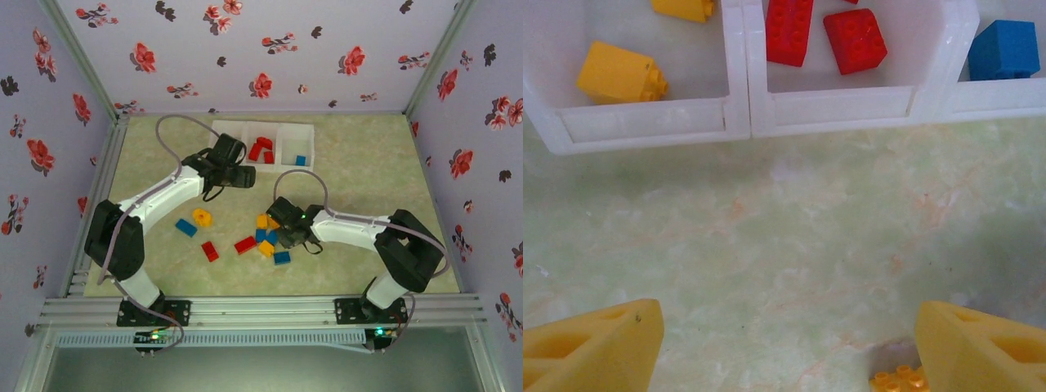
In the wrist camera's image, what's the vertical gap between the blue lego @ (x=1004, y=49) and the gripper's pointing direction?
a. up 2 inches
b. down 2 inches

a

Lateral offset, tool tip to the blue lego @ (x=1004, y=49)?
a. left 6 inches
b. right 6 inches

b

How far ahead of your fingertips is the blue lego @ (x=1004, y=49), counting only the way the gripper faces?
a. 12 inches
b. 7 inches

b

